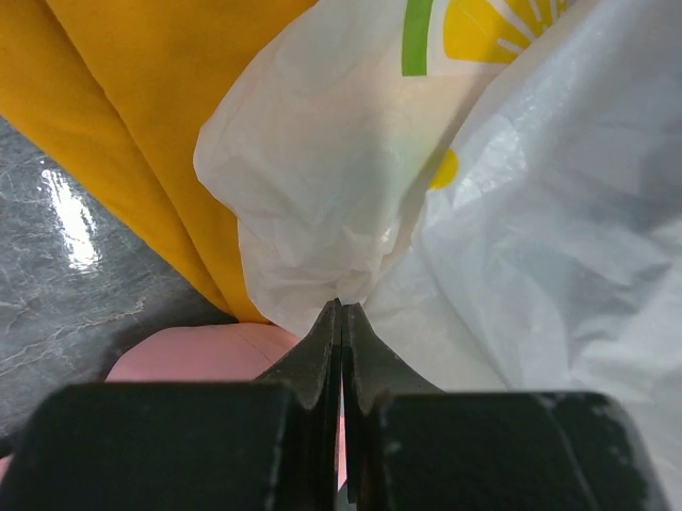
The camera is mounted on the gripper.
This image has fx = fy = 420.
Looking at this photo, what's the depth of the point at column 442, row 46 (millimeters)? 103 mm
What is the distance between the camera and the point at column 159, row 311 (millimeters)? 184 mm
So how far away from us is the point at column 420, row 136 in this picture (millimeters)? 110 mm
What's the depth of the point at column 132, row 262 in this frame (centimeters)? 16.8 cm
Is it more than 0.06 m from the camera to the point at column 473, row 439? no
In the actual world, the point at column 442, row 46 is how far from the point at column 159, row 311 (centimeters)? 15.5 cm
